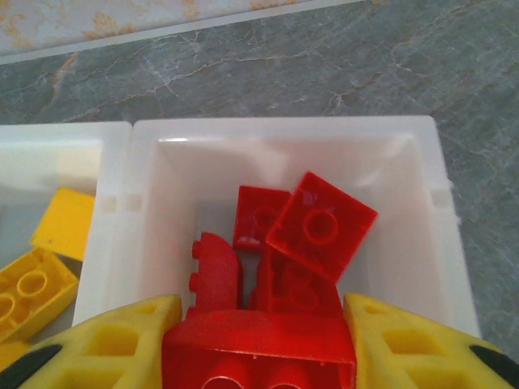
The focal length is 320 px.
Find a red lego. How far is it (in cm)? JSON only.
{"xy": [260, 204], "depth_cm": 15.4}
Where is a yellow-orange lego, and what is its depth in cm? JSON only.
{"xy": [62, 231], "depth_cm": 15.6}
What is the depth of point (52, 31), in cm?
25.6
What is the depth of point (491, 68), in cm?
22.8
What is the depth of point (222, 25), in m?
0.247
